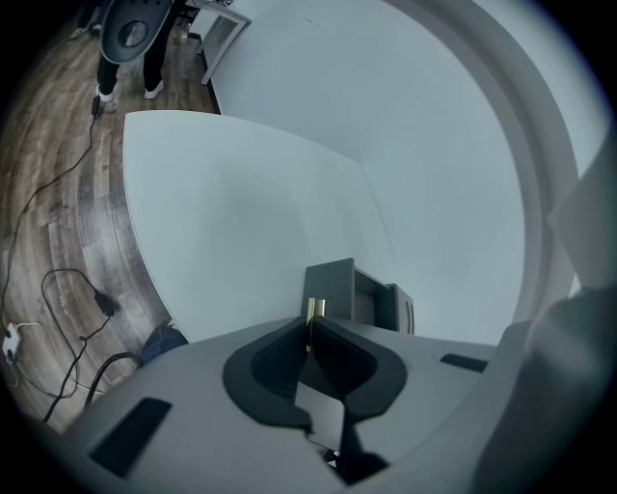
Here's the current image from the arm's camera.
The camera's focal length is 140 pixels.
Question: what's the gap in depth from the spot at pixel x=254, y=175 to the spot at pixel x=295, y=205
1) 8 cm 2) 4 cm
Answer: 2)

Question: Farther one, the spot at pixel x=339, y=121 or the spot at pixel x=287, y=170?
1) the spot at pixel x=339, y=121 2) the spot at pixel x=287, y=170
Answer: 1)

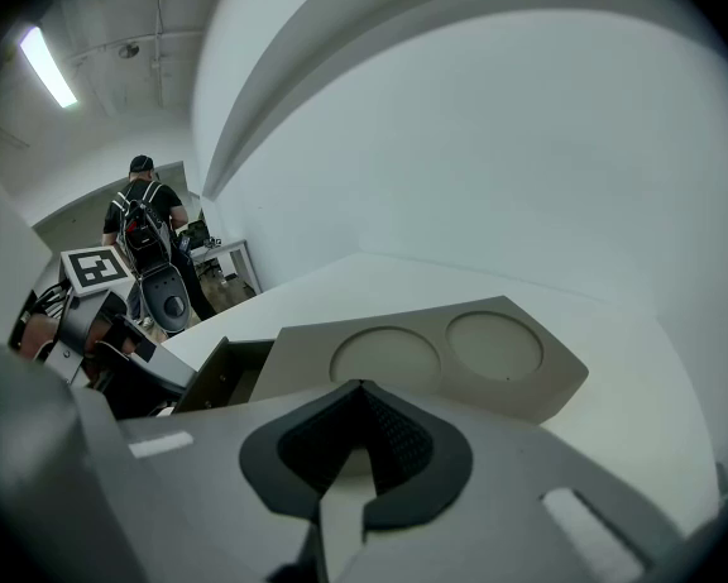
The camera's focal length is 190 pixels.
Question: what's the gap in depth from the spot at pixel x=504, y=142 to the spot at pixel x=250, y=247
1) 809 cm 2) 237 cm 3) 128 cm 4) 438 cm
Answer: 3)

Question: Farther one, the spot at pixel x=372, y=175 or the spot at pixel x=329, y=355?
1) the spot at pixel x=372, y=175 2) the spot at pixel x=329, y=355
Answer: 1)

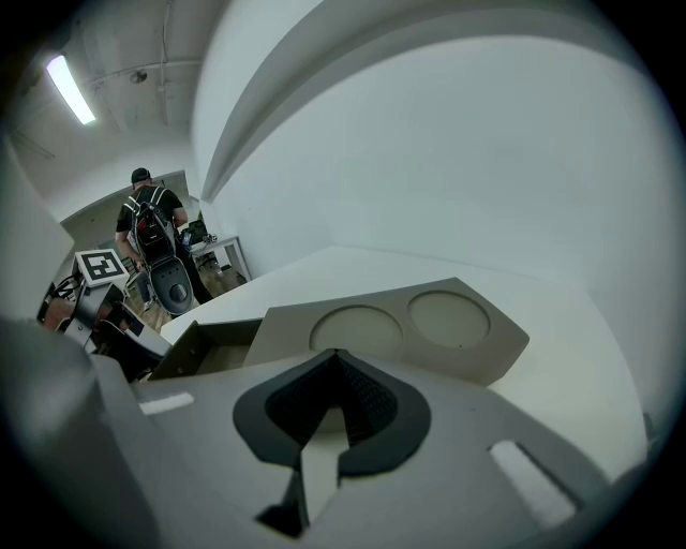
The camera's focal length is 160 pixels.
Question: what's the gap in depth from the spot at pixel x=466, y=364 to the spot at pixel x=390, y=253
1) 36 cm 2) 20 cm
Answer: 1)

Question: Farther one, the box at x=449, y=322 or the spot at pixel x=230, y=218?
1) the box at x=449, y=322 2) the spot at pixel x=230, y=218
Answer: 2)

